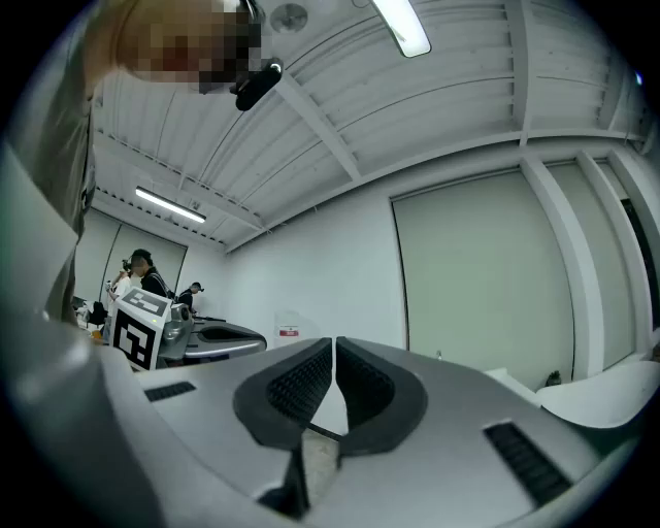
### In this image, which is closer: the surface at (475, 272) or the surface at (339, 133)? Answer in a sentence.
In the comparison between the surface at (475, 272) and the surface at (339, 133), the closer to the camera is the surface at (475, 272).

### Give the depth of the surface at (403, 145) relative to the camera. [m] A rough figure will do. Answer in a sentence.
The distance from the camera to the surface at (403, 145) comes out to 1.3 metres.

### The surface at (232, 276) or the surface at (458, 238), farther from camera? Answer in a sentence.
Between the surface at (232, 276) and the surface at (458, 238), the one lying at greater depth is the surface at (232, 276).

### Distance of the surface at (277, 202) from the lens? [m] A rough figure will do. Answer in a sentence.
The surface at (277, 202) has a depth from the camera of 2.3 metres.

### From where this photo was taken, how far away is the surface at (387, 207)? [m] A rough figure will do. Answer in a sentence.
The estimated depth of the surface at (387, 207) from the camera is 1.5 metres.

